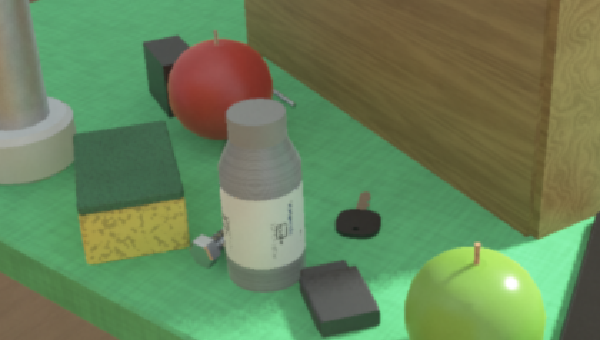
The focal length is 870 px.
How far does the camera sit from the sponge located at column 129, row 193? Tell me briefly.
Roughly 0.480 meters.
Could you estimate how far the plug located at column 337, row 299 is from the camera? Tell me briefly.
About 0.441 meters from the camera.
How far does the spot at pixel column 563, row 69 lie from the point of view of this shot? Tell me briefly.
0.446 meters.
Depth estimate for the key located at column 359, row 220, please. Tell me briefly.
Roughly 0.513 meters from the viewpoint.
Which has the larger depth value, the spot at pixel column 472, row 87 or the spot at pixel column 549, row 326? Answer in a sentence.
The spot at pixel column 472, row 87 lies farther out.
